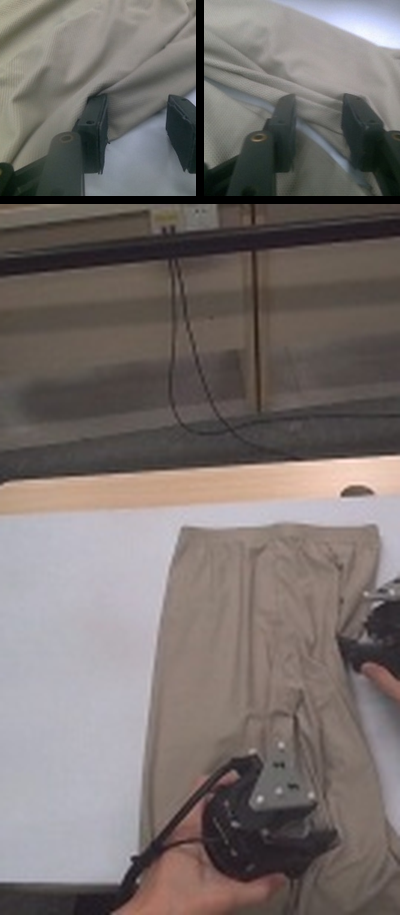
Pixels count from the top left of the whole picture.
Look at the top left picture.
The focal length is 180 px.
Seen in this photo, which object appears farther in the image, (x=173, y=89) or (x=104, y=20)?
(x=104, y=20)

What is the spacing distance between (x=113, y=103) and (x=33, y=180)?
0.053m

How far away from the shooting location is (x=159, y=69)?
105mm

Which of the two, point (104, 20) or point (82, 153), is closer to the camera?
point (82, 153)

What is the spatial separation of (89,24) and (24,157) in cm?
10.6

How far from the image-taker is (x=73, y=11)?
165mm

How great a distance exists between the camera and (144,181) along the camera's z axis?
0.093 m

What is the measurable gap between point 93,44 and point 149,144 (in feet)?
0.259

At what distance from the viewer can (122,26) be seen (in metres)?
0.137

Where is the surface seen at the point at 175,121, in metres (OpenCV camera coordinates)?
(0.036, 0.011, 0.078)

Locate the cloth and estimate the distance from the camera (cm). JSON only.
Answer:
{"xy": [50, 49], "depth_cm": 12.8}

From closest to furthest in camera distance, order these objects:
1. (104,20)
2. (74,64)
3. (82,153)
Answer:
(82,153), (74,64), (104,20)

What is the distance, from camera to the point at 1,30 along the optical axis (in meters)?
0.149

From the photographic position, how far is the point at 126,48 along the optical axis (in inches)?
4.97

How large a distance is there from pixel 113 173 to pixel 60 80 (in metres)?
0.065

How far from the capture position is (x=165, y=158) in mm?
97

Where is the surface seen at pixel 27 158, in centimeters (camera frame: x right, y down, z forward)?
(-3.6, 3.1, 9.6)

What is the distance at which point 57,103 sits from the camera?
11.1 cm
